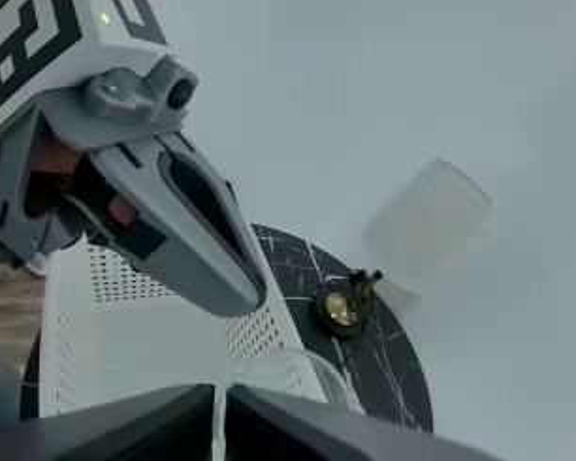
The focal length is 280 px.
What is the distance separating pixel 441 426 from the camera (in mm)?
540

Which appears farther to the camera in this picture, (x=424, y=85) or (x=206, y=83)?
(x=206, y=83)

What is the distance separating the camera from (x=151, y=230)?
0.106 m

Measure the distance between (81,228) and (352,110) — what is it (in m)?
0.852

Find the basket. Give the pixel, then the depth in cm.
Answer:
(113, 337), 38.1 cm

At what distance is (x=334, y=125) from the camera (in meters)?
0.899

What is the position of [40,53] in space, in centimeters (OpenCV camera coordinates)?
(-8.5, -6.7, 7.0)

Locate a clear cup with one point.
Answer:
[305,367]

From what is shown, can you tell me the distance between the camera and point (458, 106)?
1.911ft

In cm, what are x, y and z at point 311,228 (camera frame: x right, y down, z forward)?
(7.2, -0.6, 87.1)

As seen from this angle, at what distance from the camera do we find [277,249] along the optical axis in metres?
0.708

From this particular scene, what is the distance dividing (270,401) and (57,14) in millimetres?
161

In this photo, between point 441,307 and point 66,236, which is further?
point 441,307

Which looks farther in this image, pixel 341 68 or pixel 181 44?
pixel 181 44

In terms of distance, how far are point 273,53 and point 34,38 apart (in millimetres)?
1331

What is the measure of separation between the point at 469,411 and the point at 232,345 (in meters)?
0.518

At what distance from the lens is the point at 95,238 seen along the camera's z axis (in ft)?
0.527

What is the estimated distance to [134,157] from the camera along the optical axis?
109 mm

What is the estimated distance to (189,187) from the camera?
15.2 cm
